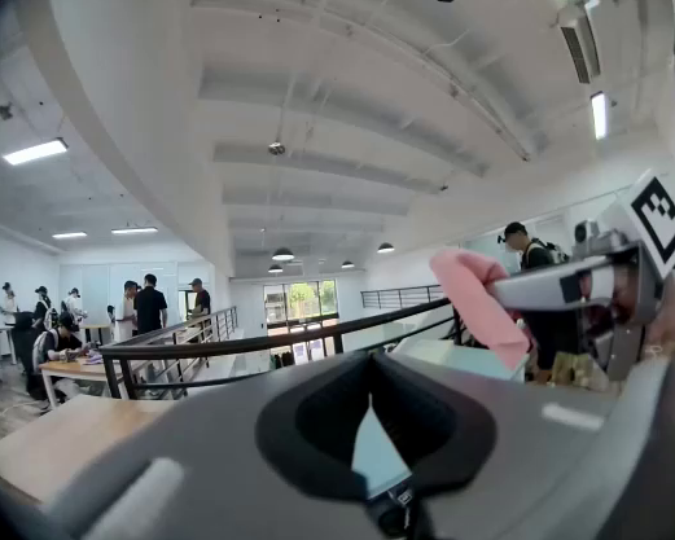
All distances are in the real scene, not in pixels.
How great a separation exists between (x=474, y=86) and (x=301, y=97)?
97.45 inches

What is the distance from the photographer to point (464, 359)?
3.303 feet

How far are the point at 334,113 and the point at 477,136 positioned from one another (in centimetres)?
297.0

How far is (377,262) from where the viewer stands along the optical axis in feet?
26.916

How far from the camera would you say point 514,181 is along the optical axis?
3513 millimetres

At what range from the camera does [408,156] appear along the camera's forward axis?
3.864 m

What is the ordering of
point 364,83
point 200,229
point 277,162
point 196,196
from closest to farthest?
point 364,83
point 196,196
point 200,229
point 277,162

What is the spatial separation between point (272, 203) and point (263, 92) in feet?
10.772

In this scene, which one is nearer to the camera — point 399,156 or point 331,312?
point 399,156

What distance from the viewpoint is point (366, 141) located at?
337.8cm

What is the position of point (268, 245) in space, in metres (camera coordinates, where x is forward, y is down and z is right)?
(7.715, -0.959, -2.756)

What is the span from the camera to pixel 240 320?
7590 mm

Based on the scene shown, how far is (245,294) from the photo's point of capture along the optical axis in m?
7.687

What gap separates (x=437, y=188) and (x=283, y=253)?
16.581 feet

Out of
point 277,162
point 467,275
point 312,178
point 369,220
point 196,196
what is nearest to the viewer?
point 467,275

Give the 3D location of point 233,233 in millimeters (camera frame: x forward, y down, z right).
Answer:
(6538, -1222, -3656)

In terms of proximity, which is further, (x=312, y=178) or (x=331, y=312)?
(x=331, y=312)

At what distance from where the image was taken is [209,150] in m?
2.957

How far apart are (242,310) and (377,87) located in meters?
8.188

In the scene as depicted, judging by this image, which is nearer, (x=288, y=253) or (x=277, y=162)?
(x=277, y=162)

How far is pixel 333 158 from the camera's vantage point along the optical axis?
3918 mm

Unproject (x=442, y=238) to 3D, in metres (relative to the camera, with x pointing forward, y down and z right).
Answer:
(5.717, -0.993, 3.387)

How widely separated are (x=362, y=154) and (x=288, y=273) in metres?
5.563
